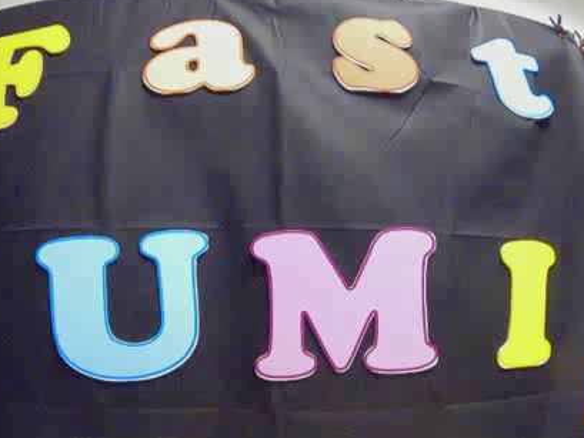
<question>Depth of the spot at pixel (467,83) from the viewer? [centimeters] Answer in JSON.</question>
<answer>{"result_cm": 97.3}</answer>
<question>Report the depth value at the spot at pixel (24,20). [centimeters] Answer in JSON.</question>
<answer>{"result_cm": 87.8}</answer>
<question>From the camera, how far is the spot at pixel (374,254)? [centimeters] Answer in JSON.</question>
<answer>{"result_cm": 82.6}</answer>
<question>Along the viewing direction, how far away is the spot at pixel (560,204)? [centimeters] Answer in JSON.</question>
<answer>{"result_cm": 89.0}</answer>
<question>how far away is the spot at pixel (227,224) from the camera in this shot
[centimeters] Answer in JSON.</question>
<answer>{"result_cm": 80.7}</answer>
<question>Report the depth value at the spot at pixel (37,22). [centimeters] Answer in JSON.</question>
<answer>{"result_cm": 88.0}</answer>
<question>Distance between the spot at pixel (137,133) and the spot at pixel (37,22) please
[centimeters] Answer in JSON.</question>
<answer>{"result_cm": 47.0}</answer>
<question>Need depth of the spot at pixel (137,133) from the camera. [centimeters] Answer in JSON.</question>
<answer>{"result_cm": 83.2}</answer>
